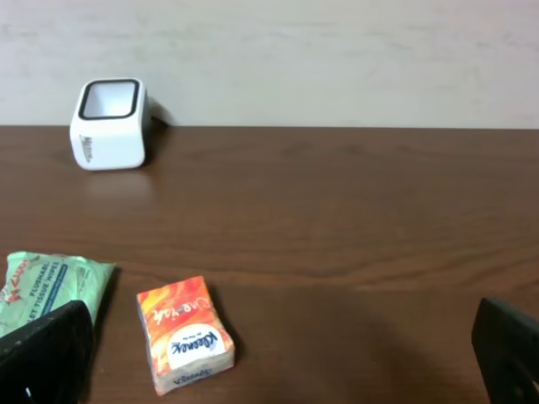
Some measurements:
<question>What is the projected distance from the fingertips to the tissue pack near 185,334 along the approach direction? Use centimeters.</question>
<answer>11.4</answer>
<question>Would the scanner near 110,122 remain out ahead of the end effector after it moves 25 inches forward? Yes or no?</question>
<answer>No</answer>
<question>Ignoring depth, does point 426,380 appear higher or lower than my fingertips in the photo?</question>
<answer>Lower</answer>
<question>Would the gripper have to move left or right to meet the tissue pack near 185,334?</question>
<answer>left</answer>
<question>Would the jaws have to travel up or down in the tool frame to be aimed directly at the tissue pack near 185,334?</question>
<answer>down</answer>
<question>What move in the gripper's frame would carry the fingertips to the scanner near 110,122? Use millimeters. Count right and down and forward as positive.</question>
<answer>(-207, 36, 379)</answer>
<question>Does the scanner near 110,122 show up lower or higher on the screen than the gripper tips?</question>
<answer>Higher</answer>
